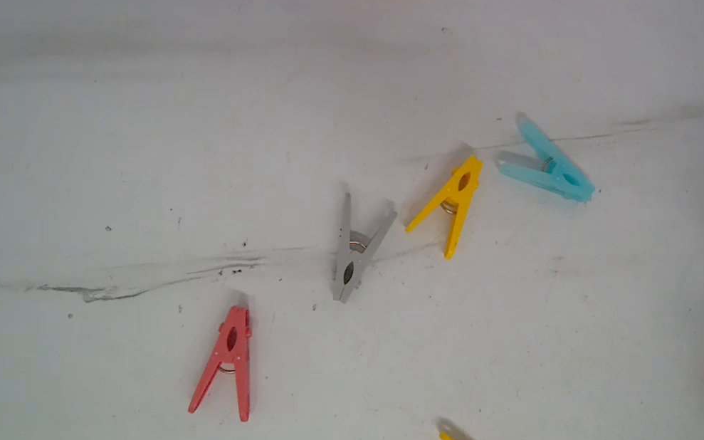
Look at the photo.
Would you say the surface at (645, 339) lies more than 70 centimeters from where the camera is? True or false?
False.
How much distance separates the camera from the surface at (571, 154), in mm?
I'd say 286 millimeters.
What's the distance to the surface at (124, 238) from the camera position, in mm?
Estimated at 266 millimeters.
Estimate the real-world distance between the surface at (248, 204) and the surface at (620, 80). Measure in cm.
Estimated: 23.7 centimeters.
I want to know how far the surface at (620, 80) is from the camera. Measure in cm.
Approximately 29.2 centimeters.
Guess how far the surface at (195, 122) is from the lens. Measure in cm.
Estimated at 27.5 centimeters.
